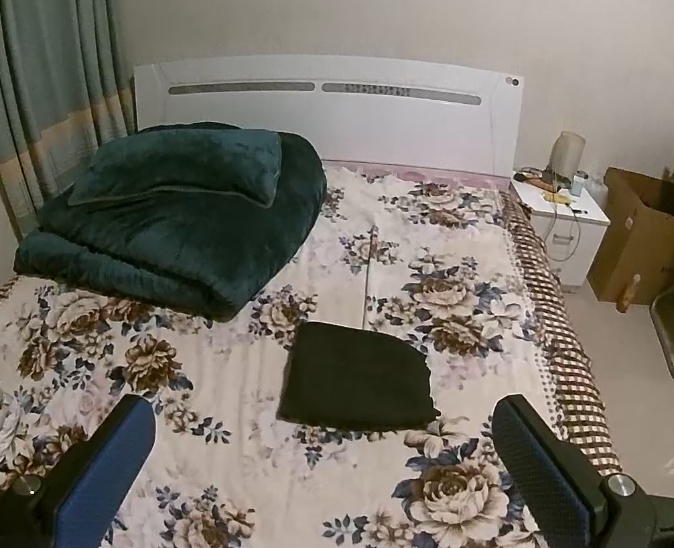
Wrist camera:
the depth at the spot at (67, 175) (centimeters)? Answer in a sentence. Seen from the camera, the spot at (67, 175) lies at a depth of 144.2 cm.
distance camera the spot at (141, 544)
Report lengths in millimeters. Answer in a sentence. The z-distance from the camera to the spot at (141, 544) is 560 mm.
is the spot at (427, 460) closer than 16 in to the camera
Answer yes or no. no
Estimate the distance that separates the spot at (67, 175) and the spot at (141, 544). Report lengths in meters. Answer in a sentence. The estimated distance from the spot at (141, 544) to the spot at (67, 175) is 1.482 m.
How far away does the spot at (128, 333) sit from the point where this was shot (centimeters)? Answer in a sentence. From where the picture was taken, the spot at (128, 333) is about 94.2 cm away.
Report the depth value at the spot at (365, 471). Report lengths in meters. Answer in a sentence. The range from the camera to the spot at (365, 471) is 0.723 m.
